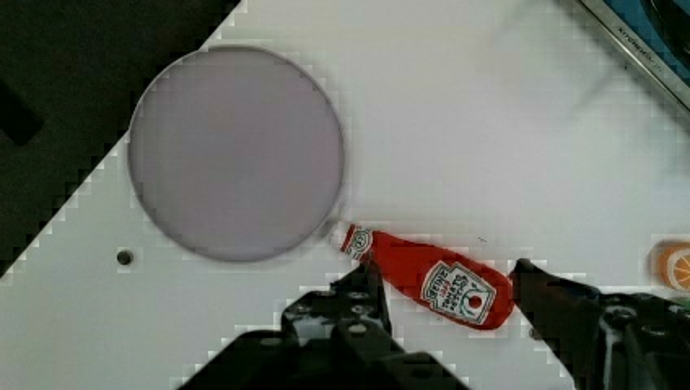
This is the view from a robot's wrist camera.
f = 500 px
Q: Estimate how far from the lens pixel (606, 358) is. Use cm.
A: Somewhere near 12.2 cm.
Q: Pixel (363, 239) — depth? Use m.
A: Pixel (363, 239) sits about 0.541 m away.
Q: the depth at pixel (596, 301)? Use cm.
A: 13.1 cm from the camera.
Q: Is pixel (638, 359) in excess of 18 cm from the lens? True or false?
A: False
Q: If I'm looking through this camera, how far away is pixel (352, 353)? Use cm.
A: Approximately 10.0 cm.
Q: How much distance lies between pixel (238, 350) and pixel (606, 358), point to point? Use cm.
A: 8.7 cm
